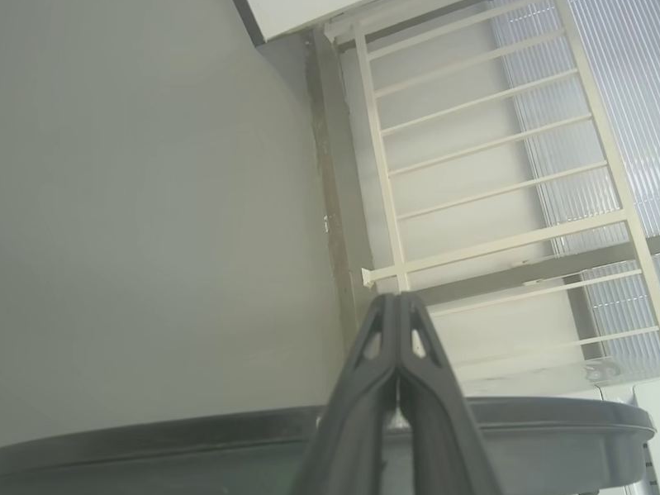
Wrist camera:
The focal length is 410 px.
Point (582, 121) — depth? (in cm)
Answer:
About 108.8 cm from the camera.
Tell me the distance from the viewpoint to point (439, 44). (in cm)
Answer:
Point (439, 44) sits about 131.5 cm away.
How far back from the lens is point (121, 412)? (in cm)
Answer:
I'd estimate 65.4 cm.
